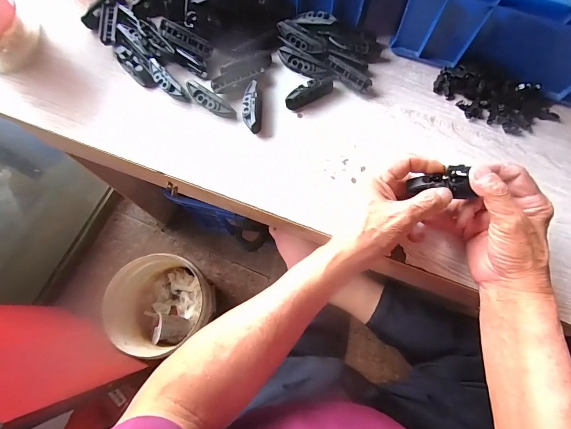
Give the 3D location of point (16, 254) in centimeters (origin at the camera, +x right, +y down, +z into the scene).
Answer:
(-94.5, 13.9, 115.4)

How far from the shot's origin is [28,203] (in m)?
1.105

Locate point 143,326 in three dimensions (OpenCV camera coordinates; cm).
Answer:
(-41.4, 32.8, 94.5)

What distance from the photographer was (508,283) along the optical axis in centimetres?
28.5

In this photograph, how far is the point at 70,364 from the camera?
70.2 centimetres

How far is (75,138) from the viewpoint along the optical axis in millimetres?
399

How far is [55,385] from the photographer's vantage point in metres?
0.648

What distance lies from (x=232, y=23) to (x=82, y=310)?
104.6 centimetres

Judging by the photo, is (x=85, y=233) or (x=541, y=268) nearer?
(x=541, y=268)

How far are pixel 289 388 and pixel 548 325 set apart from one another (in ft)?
0.970

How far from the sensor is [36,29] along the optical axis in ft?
1.478

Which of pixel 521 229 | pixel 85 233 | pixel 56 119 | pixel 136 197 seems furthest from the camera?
pixel 85 233

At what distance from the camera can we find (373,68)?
43.1 centimetres

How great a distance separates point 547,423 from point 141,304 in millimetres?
939

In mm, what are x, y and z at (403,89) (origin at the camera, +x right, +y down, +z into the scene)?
(163, -171, 428)

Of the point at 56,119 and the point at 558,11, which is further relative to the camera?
the point at 56,119

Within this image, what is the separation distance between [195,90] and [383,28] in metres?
0.304

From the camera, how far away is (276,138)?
408 mm

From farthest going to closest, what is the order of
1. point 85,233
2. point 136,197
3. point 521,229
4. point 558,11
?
point 85,233 > point 136,197 > point 558,11 > point 521,229

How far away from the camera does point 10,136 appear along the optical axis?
916 mm

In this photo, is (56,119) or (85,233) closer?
(56,119)

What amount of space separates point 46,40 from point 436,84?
55.0 centimetres

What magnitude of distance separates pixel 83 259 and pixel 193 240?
1.251ft
